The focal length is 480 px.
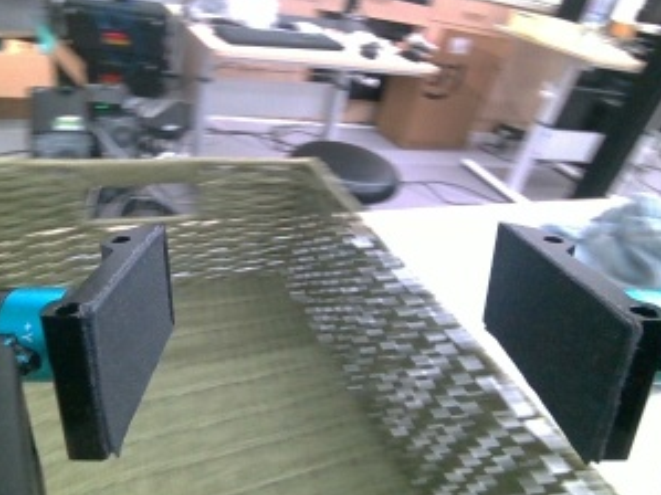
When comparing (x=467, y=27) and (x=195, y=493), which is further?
(x=467, y=27)

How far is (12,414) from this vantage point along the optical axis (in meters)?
0.053

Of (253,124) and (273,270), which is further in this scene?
(253,124)

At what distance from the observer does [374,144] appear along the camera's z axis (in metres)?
2.707

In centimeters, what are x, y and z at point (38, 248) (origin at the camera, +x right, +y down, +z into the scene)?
(-21.0, 0.1, 32.6)

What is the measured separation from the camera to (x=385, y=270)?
0.315 m

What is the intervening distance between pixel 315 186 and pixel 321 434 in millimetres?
189

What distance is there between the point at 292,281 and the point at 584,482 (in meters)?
0.265

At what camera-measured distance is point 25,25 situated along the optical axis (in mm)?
2151

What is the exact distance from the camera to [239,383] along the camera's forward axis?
13.05 inches

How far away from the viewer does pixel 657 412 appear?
1.393 ft

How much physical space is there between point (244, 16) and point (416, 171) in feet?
4.231

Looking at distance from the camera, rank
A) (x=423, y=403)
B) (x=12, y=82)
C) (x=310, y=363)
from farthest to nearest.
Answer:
(x=12, y=82) → (x=310, y=363) → (x=423, y=403)

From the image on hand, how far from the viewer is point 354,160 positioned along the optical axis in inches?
52.39

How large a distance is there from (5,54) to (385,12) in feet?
6.016

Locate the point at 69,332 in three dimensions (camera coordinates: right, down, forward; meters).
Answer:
(-0.039, 0.013, 0.068)

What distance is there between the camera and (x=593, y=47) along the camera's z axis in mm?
2113

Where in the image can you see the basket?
[261, 350]
